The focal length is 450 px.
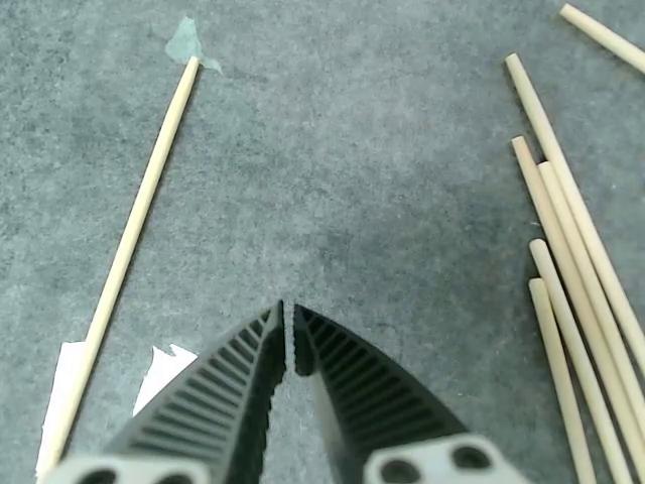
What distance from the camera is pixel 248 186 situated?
18.2cm

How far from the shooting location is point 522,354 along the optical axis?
176 millimetres

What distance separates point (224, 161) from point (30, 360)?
111 mm

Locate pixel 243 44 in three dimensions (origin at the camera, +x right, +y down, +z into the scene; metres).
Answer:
(-0.031, -0.080, 0.185)

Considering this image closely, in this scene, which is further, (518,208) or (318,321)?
(518,208)

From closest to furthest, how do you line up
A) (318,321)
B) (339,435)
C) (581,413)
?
(339,435)
(318,321)
(581,413)

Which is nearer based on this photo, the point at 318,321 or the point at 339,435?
the point at 339,435

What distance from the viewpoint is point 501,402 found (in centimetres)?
17.6

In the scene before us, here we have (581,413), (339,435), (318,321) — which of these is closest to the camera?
(339,435)

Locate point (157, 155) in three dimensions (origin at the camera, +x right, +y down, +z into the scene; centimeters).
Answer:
(-6.5, -3.5, 18.2)

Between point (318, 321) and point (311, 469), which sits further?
point (311, 469)

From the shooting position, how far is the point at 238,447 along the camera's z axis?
80mm

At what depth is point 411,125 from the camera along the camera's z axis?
0.181 metres

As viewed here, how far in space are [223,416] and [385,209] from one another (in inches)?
4.49

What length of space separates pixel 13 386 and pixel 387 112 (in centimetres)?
18.5

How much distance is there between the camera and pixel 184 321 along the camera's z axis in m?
0.181

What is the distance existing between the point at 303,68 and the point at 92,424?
0.165 meters

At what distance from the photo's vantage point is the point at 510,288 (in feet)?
0.583

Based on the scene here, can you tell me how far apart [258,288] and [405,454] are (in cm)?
11.5

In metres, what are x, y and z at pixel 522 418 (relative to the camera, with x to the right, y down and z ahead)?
(0.077, 0.068, 0.175)

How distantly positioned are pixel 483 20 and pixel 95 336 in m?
0.199

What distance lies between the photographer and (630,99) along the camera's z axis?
0.587 feet

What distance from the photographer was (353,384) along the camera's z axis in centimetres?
9.6
